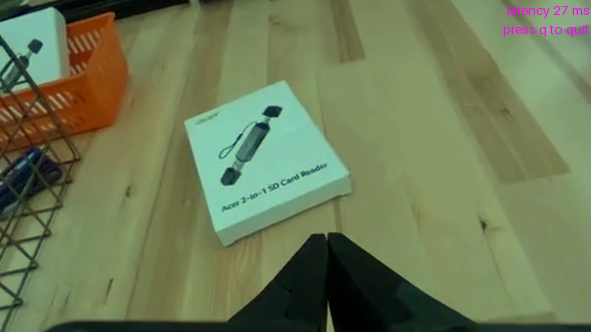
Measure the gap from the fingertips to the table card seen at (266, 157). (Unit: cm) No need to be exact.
Measured from the fingertips, the table card seen at (266, 157) is 14 cm away.

